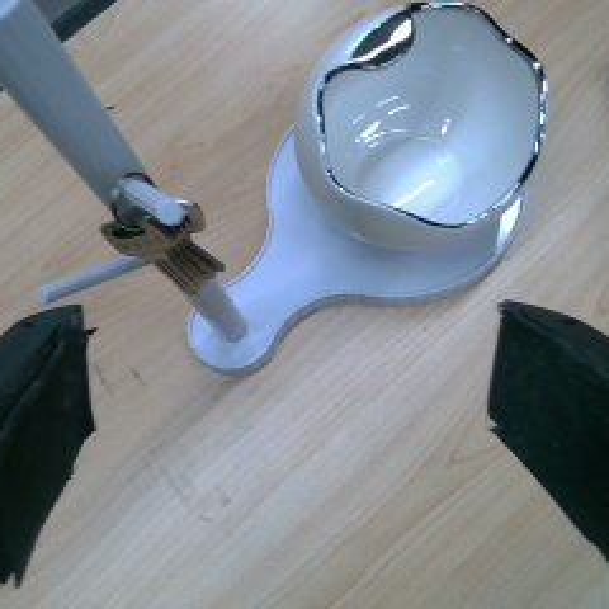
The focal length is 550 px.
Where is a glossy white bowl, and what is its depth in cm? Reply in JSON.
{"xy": [422, 112], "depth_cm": 35.5}
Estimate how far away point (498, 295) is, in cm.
34.0
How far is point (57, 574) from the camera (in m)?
0.335
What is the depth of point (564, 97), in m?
0.377
